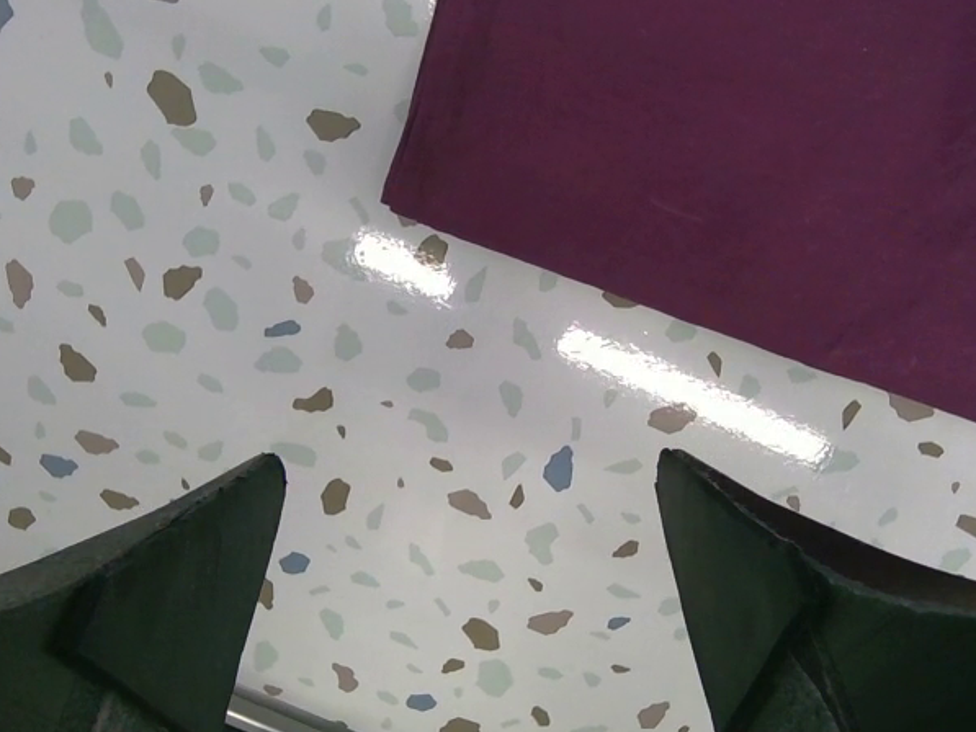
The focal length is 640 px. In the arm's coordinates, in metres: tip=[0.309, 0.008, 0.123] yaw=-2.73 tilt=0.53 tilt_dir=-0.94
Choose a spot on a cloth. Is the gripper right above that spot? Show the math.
Cloth: pixel (759, 146)
Going straight down, the gripper lands at: (517, 327)
Gap right in the picture ≈ 0.083 m
Gap up in the picture ≈ 0.070 m
Picture right, in the arm's axes = (cos(yaw), sin(yaw)) = (cos(-2.73), sin(-2.73)) = (-0.916, -0.400)
Picture up, in the arm's axes = (-sin(yaw), cos(yaw)) = (0.400, -0.916)
Move = gap right × picture right + gap up × picture up = 0.083 × (-0.916, -0.400) + 0.070 × (0.400, -0.916) = (-0.048, -0.097) m
New position = tip + move = (0.309, 0.008) + (-0.048, -0.097) = (0.261, -0.089) m
Distance to move = √((-0.048)² + (-0.097)²) = 0.108 m
Lined up (within 0.02 m)? 0.108 ≥ 0.02, so no
